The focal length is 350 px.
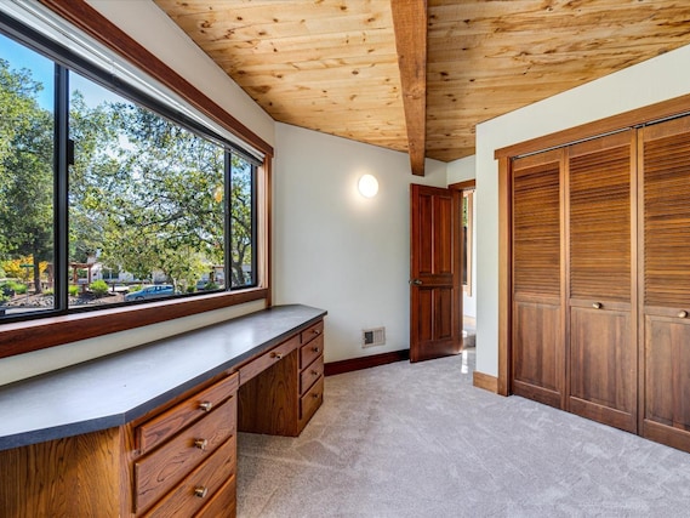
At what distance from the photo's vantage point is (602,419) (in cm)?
239

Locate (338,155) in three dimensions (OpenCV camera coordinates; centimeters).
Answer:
(-6, -109, 368)

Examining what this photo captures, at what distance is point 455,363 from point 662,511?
2.34m

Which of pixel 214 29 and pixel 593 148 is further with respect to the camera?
pixel 593 148

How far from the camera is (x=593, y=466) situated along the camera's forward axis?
1.91 m

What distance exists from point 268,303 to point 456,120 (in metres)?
2.39

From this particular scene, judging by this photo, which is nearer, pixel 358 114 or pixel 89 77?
pixel 89 77

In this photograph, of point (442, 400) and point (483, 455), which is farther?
point (442, 400)

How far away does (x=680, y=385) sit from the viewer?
6.69 feet

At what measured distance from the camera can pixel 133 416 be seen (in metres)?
0.98

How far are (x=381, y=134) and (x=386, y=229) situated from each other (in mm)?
1048

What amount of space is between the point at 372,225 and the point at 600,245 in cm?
215

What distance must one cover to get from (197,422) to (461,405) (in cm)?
215

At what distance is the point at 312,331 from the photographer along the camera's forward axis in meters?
2.57

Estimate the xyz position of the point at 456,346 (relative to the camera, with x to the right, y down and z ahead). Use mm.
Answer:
(1391, 1082, 4242)

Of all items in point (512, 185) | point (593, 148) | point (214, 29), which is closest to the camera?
point (214, 29)

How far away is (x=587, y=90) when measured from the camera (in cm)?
247

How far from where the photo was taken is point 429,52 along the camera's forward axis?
214 cm

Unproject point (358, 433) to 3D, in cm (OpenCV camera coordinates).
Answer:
(9, 117, 233)

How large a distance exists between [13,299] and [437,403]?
2670 mm

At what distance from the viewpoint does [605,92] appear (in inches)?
93.4

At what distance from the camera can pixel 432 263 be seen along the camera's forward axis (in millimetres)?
4057

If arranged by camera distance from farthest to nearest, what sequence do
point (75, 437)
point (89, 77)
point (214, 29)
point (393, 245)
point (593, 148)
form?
1. point (393, 245)
2. point (593, 148)
3. point (214, 29)
4. point (89, 77)
5. point (75, 437)
